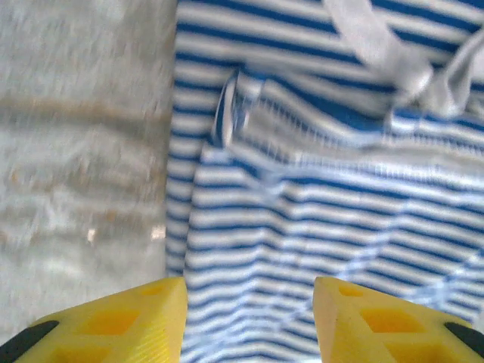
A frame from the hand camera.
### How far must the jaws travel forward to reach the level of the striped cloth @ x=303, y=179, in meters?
roughly 0.055 m

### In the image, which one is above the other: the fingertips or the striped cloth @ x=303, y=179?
the striped cloth @ x=303, y=179

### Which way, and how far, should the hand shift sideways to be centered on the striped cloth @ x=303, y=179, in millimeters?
25 mm to the right

